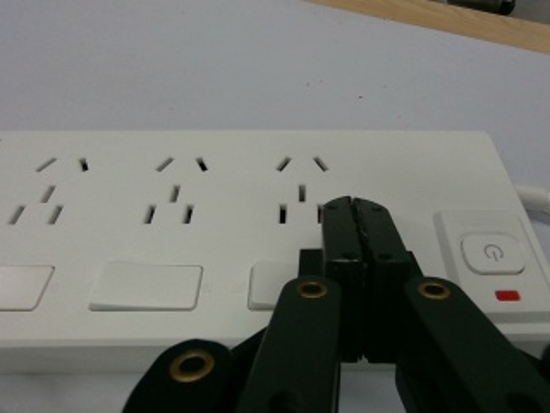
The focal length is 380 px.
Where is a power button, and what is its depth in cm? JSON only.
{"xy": [492, 250], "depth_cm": 11.3}
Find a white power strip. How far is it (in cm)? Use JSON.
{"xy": [133, 233], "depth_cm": 11.8}
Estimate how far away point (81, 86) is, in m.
0.208
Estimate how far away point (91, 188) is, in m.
0.129
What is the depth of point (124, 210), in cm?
12.3
